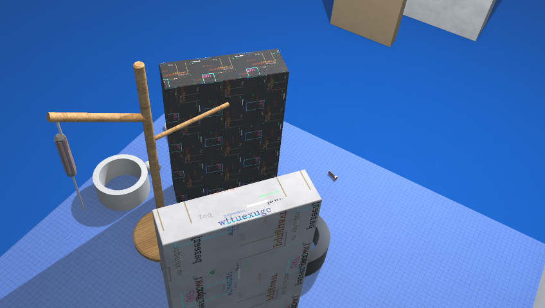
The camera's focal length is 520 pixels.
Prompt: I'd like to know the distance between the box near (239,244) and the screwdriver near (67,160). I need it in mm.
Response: That's roughly 250 mm.

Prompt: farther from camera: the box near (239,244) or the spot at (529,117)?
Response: Probably the spot at (529,117).

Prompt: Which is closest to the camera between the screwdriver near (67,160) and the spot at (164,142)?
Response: The screwdriver near (67,160) is closer.

